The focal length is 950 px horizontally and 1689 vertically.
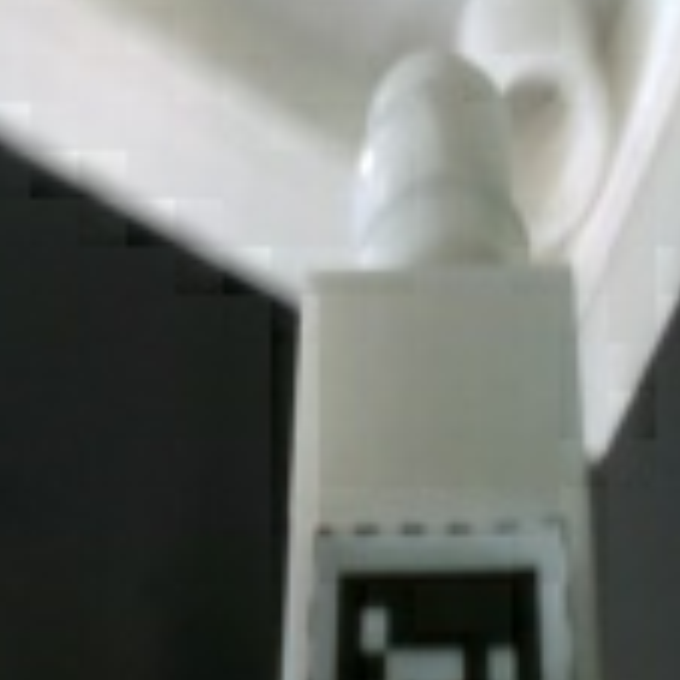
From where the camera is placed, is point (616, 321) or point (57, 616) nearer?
point (616, 321)

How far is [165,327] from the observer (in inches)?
11.09

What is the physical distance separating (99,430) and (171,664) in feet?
0.218

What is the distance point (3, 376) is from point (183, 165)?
96 millimetres

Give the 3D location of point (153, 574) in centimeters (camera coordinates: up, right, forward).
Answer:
(-4.5, -6.3, 32.2)

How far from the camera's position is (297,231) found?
0.232 m

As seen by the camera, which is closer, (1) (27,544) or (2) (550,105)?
(2) (550,105)

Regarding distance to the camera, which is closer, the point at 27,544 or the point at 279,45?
the point at 279,45

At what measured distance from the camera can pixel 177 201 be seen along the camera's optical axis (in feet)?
0.749

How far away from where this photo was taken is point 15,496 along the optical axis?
309 millimetres

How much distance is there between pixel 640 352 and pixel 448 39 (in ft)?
0.220

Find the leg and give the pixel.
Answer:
(448, 610)

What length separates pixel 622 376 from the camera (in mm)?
246

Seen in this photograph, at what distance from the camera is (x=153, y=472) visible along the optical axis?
0.998 feet

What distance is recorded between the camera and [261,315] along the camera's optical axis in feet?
0.916

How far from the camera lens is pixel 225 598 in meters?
0.326

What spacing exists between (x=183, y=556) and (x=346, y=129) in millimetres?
124

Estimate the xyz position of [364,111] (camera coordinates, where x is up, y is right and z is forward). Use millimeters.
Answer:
(32, 6, 236)
